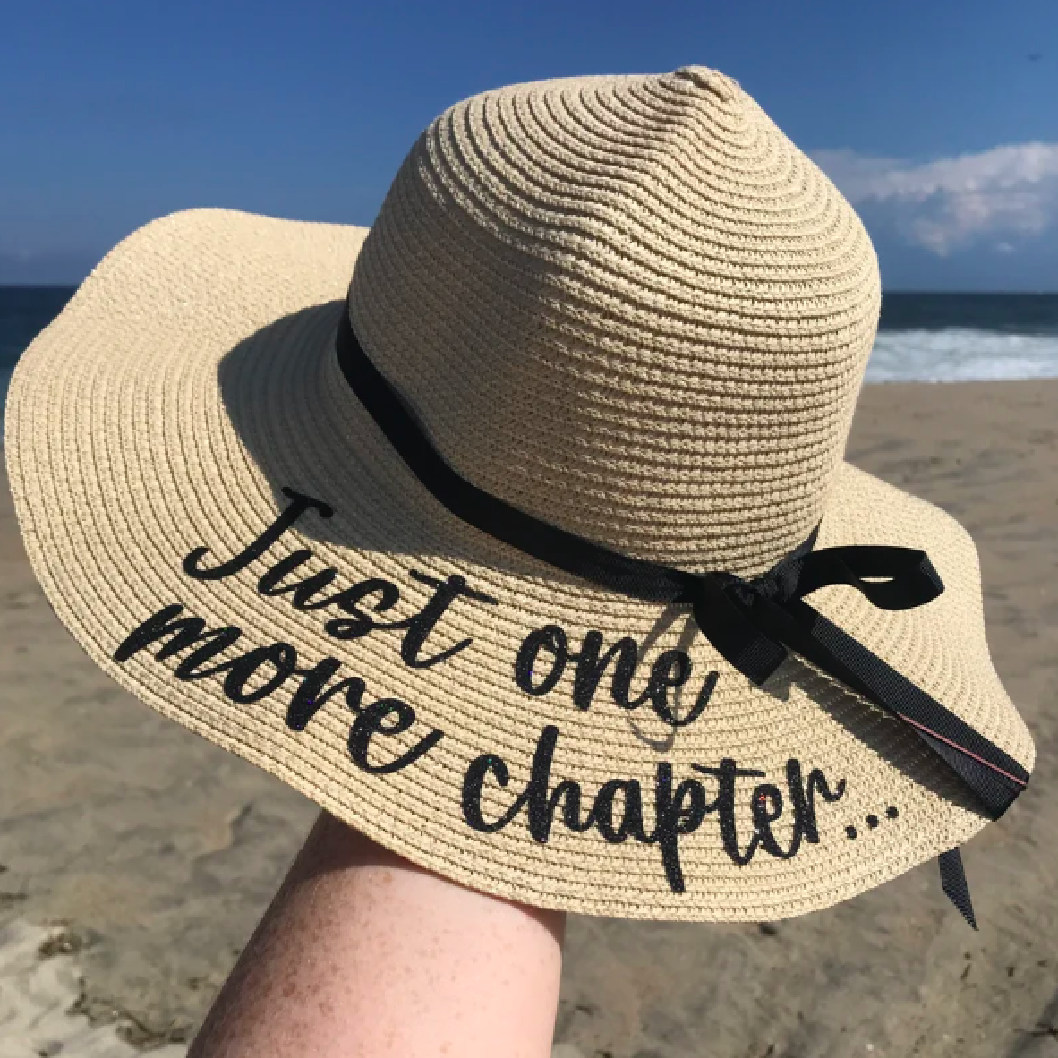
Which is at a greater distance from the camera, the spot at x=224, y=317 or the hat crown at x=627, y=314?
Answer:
The spot at x=224, y=317.
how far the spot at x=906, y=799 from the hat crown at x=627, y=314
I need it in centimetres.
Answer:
20.2 centimetres.
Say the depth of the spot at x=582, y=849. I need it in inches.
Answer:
19.2 inches.
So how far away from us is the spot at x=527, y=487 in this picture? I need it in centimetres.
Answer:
50.8 centimetres.
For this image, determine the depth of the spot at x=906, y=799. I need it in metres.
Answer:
0.539 metres.
